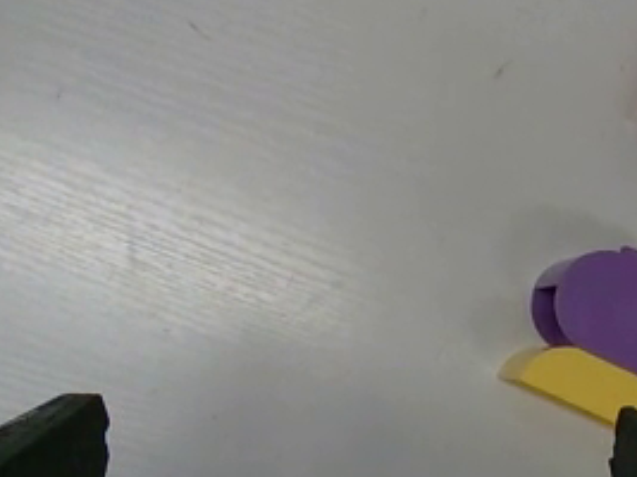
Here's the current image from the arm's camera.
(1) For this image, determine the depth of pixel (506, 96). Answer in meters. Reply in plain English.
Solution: 0.370 metres, roughly.
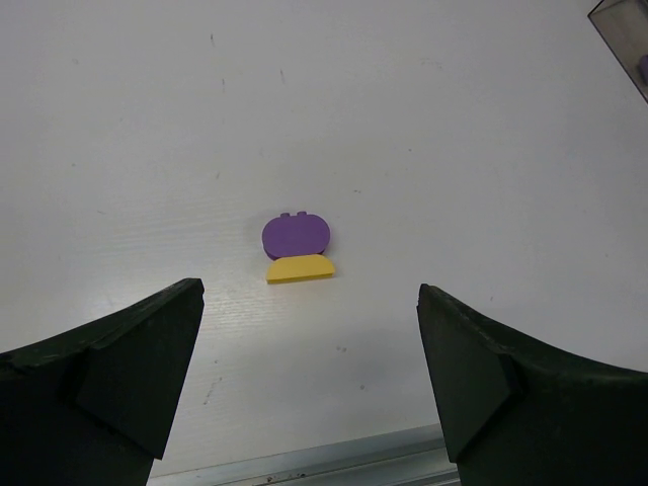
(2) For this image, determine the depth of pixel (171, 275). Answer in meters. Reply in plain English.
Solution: 0.378 metres, roughly.
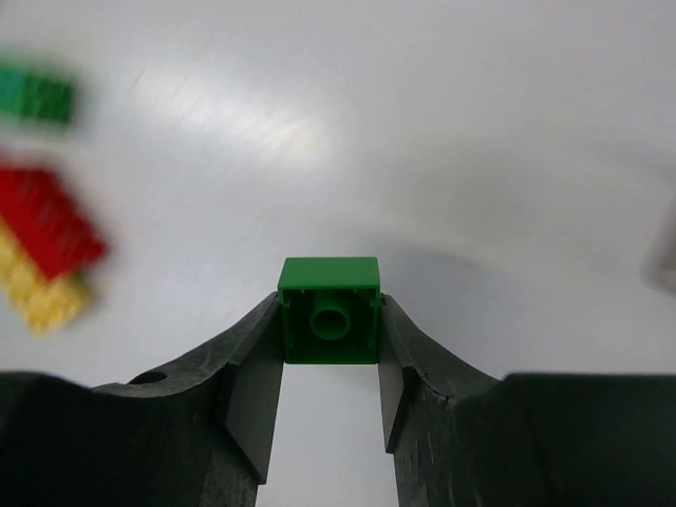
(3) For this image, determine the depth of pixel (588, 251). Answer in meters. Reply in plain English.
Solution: 0.216 metres, roughly.
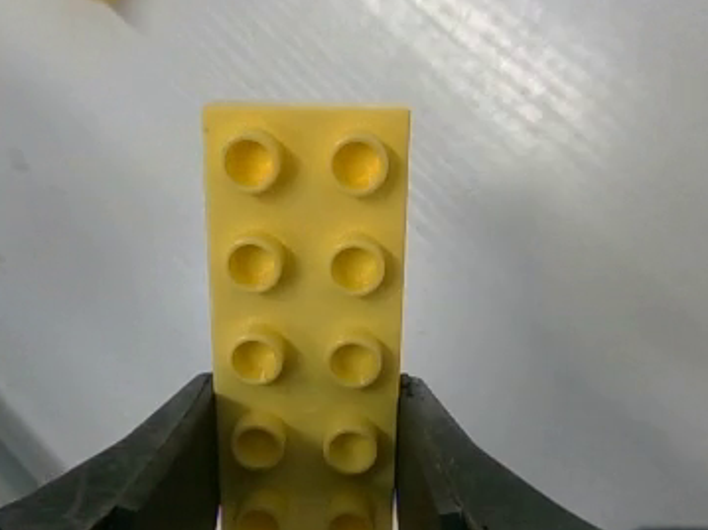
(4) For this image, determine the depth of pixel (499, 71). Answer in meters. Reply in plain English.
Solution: 0.222 metres, roughly.
